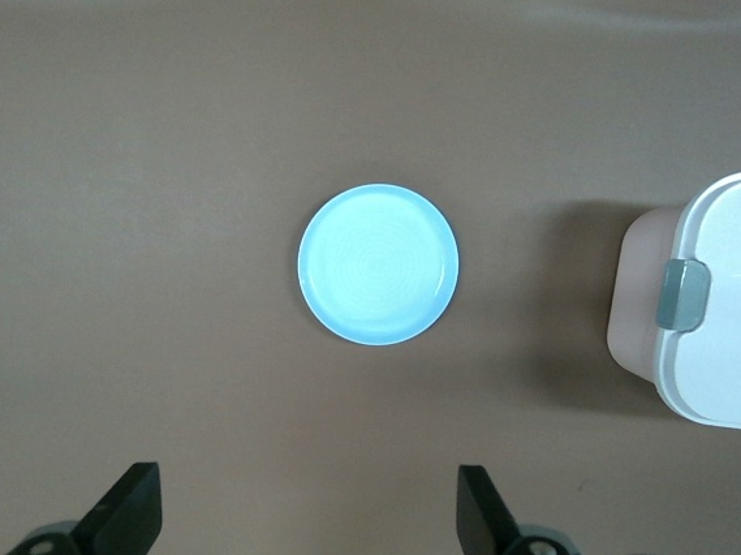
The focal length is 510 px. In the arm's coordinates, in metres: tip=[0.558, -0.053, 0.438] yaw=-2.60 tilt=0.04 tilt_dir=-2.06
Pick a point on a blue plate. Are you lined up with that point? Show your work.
Blue plate: pixel (378, 263)
Spot straight below the gripper: (320, 329)
Error right in the image ~ 0.070 m
Error up in the image ~ 0.077 m
Image right, in the arm's axes = (cos(yaw), sin(yaw)) = (cos(-2.60), sin(-2.60)) = (-0.857, -0.516)
Image up, in the arm's axes = (-sin(yaw), cos(yaw)) = (0.516, -0.857)
Move = error right * image right + error up * image up = 0.070 * (-0.857, -0.516) + 0.077 * (0.516, -0.857) = (-0.020, -0.102) m
Target = tip + move = (0.558, -0.053) + (-0.020, -0.102) = (0.538, -0.155) m
Distance to move = sqrt((-0.020)**2 + (-0.102)**2) = 0.104 m
Lined up (within 0.02 m)? 0.104 >= 0.02, so no
